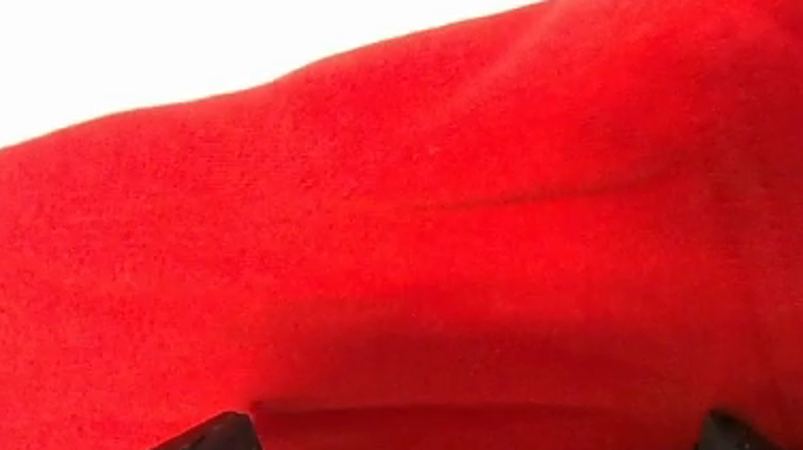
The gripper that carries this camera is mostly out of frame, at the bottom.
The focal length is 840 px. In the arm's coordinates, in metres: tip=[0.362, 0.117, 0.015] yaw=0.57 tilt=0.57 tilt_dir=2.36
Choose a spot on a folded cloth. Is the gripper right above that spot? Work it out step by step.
Folded cloth: at (470, 355)
Going straight down, the gripper lands at: (478, 436)
Error right in the image ~ -0.001 m
Error up in the image ~ 0.016 m
Image right, in the arm's axes = (cos(yaw), sin(yaw)) = (cos(0.57), sin(0.57)) = (0.842, 0.540)
Image up, in the arm's axes = (-sin(yaw), cos(yaw)) = (-0.540, 0.842)
Move = error right * image right + error up * image up = -0.001 * (0.842, 0.540) + 0.016 * (-0.540, 0.842) = (-0.009, 0.013) m
New position = tip + move = (0.362, 0.117) + (-0.009, 0.013) = (0.353, 0.130) m
Length of the move = sqrt((-0.009)**2 + 0.013**2) = 0.016 m
Lined up (within 0.02 m)? 0.016 < 0.02, so yes
